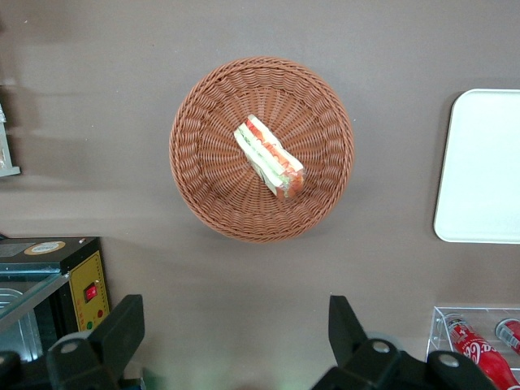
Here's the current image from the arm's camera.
Are my finger tips less than 26 cm off from the round reddish-brown basket at (204, 171)? Answer in JSON. Answer: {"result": false}
Are my finger tips less than 40 cm off from the sandwich at (269, 156)? Answer in JSON. Answer: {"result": true}
